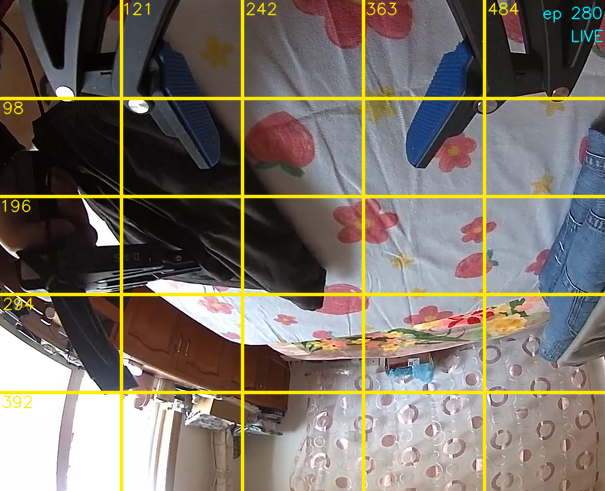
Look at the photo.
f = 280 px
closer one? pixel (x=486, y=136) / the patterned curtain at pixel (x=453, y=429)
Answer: pixel (x=486, y=136)
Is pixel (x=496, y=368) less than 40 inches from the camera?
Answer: No.
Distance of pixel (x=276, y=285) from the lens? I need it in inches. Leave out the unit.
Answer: 10.6
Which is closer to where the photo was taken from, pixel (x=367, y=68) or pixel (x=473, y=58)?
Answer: pixel (x=473, y=58)
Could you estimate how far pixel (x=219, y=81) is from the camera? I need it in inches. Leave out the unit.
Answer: 6.0
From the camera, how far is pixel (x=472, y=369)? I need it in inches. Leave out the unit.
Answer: 61.7
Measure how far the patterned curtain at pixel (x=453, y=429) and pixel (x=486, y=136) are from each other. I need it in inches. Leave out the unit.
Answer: 77.9
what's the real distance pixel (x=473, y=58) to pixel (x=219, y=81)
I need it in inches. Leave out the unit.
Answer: 5.9
